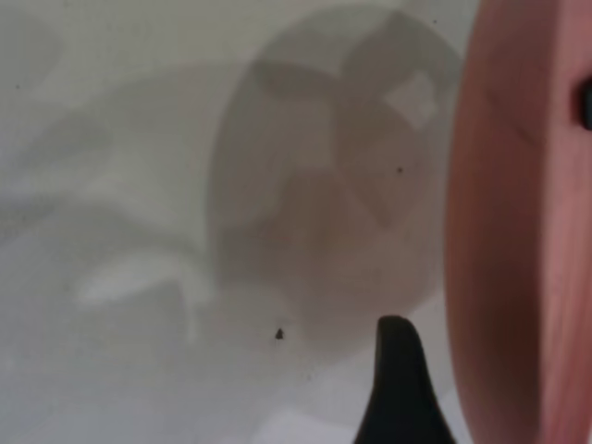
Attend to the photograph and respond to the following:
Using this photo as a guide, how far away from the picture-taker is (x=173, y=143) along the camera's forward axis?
0.733 feet

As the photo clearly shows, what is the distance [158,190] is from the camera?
22.0 cm

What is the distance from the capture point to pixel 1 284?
0.194m
